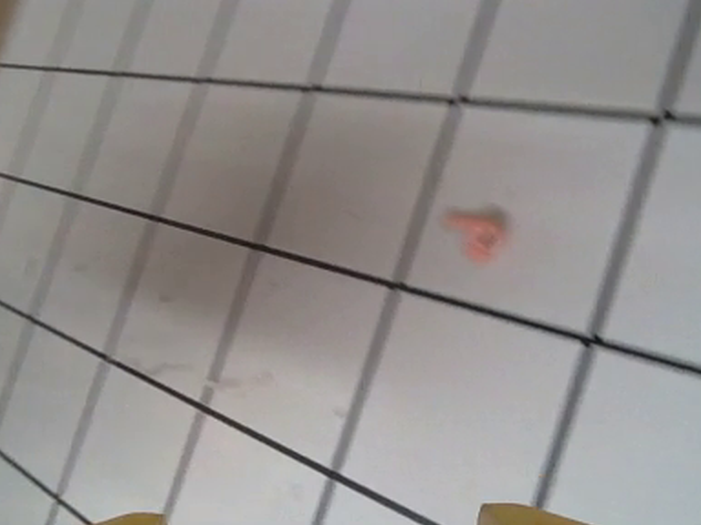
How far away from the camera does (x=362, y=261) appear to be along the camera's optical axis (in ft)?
1.256

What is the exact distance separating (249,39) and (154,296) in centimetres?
18.1

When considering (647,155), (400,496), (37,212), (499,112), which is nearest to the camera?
(647,155)

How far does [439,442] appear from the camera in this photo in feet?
1.096

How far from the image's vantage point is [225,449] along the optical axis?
1.315 ft

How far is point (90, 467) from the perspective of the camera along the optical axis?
457 mm

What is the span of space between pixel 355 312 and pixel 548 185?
115mm

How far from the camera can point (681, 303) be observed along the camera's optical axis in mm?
294

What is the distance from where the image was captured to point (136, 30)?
0.553m

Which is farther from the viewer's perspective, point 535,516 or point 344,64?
point 344,64

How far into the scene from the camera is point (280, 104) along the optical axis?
1.461 feet

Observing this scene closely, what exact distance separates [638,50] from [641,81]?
16mm

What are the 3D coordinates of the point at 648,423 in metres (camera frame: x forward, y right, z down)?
(0.289, 0.117, 0.064)

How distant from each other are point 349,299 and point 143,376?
160mm

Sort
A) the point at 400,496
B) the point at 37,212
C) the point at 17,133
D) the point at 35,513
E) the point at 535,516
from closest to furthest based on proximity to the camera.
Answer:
the point at 535,516
the point at 400,496
the point at 35,513
the point at 37,212
the point at 17,133

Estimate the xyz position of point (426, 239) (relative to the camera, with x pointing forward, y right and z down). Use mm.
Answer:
(365, 37, -11)

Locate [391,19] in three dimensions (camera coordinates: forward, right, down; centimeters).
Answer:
(41.4, 2.3, -13.8)

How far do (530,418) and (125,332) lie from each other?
0.278 m

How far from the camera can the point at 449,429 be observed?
0.332 metres

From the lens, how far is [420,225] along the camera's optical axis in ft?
1.209

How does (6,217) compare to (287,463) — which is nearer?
(287,463)

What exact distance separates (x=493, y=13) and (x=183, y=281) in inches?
9.45

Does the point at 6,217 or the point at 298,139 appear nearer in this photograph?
the point at 298,139
